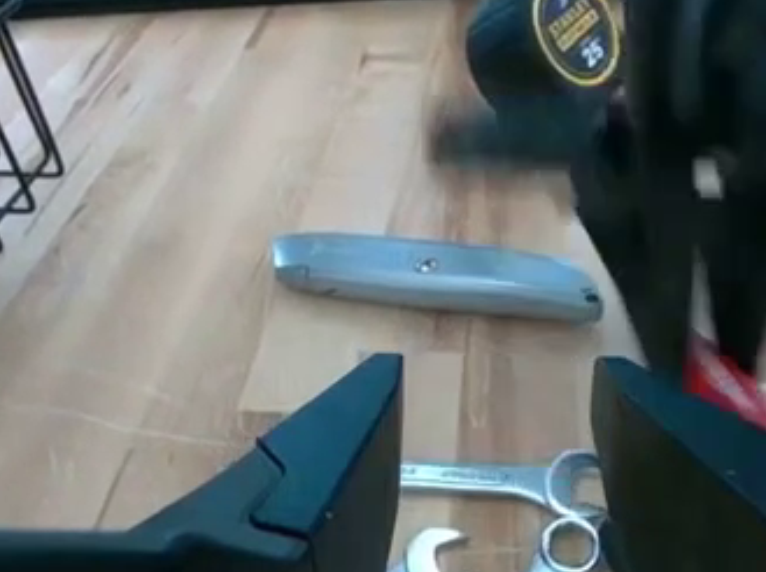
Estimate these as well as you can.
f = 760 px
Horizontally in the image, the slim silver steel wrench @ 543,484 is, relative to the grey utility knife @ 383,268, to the right.
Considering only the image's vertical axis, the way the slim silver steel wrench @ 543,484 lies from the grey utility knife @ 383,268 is down.
